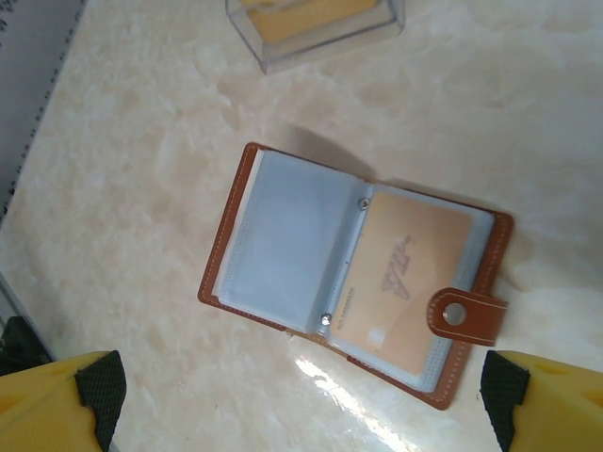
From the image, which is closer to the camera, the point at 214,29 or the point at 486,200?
the point at 486,200

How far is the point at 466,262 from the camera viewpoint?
18.1 cm

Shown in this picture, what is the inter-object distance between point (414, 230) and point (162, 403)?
9.19 inches

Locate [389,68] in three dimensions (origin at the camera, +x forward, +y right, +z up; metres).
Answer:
(0.227, 0.054, 0.100)

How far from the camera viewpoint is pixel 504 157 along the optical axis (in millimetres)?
188

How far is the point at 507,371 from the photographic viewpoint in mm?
83

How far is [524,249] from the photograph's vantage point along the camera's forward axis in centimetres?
17.8

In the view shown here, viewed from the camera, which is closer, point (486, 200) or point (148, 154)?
point (486, 200)

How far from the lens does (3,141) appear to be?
1.685ft

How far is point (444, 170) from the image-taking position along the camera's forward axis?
202 mm

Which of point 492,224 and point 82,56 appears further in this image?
point 82,56

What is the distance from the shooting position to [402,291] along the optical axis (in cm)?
19.4

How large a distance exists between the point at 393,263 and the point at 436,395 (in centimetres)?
6.9

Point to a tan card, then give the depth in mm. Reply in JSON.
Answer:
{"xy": [405, 268], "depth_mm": 195}

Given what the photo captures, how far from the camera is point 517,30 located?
0.633 ft

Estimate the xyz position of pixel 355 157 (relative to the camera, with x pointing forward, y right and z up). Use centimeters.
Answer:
(23.1, 3.4, 4.5)

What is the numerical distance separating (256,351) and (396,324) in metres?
0.102

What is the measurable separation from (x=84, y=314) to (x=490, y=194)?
0.363 metres
